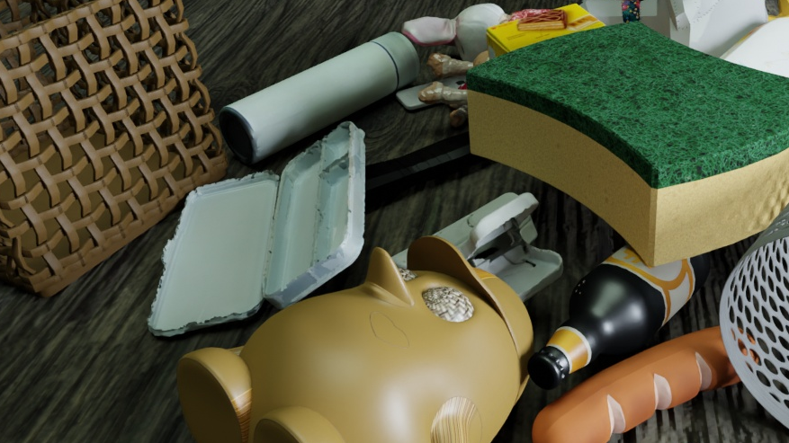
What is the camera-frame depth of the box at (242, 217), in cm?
71.0
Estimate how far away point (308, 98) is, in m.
0.87
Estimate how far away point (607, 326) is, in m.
0.53
